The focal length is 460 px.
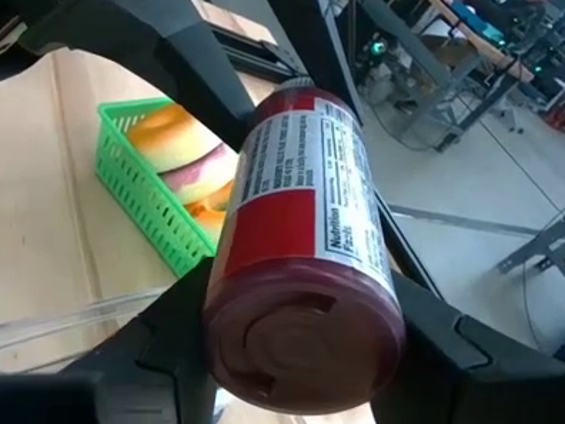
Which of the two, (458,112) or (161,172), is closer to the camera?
(161,172)

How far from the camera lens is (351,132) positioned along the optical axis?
0.393 feet

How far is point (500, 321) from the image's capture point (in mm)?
2496

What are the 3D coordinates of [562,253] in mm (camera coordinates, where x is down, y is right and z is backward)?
(252, 1718, -2969)

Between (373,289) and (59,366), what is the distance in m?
0.237

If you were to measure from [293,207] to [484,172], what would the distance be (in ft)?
14.321

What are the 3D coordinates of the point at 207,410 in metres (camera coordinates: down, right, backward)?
(0.036, -0.014, -0.084)

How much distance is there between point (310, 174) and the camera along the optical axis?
0.312ft

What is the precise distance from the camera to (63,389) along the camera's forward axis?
34 millimetres

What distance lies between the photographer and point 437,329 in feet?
0.235

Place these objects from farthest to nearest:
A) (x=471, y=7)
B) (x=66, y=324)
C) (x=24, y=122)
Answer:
(x=471, y=7) > (x=24, y=122) > (x=66, y=324)

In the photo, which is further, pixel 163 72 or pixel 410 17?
pixel 410 17

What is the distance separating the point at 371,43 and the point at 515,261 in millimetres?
1792

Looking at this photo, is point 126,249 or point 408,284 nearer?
point 408,284

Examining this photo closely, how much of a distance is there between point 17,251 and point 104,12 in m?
0.216

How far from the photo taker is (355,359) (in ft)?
0.254

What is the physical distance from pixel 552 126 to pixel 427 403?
583.8cm

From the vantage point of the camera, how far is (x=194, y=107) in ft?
0.444

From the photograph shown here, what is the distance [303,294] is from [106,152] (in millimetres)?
300

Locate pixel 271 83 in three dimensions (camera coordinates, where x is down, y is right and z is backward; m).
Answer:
(-0.186, -0.016, -0.668)

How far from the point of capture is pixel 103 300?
0.957 ft

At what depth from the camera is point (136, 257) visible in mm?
329

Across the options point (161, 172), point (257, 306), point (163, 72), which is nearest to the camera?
point (257, 306)
